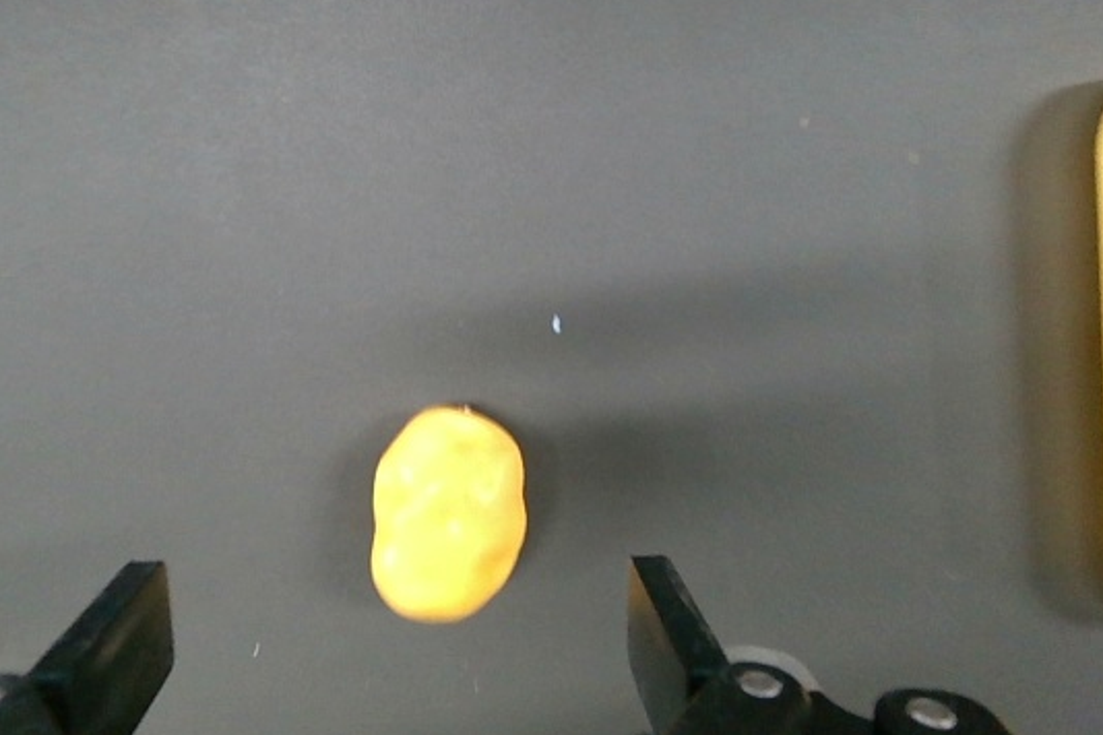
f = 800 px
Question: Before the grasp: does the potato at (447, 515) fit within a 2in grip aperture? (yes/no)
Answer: no

